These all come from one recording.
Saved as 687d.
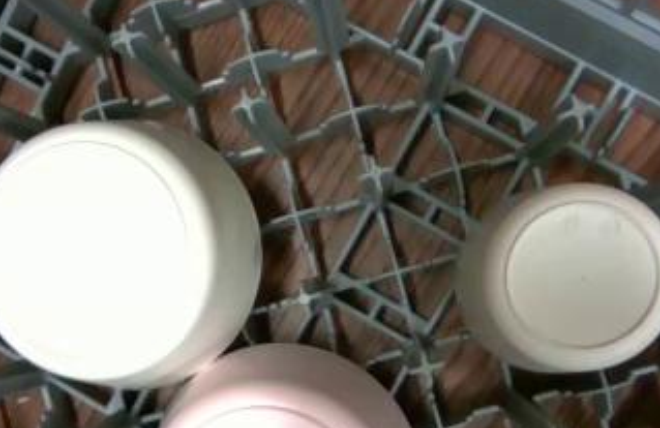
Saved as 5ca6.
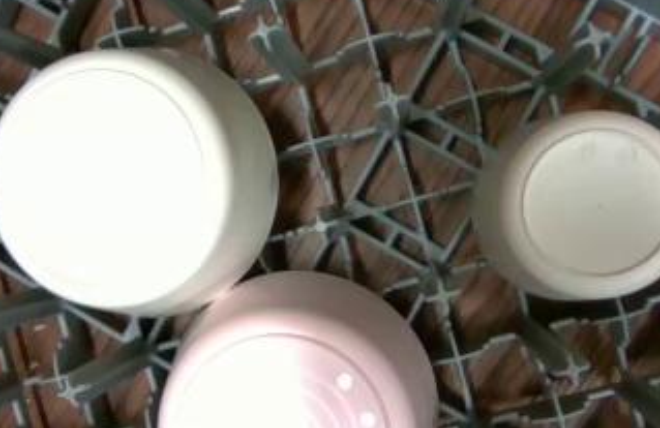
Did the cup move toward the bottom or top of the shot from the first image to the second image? Top
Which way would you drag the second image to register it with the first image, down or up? Down
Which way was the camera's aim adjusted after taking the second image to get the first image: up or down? Up
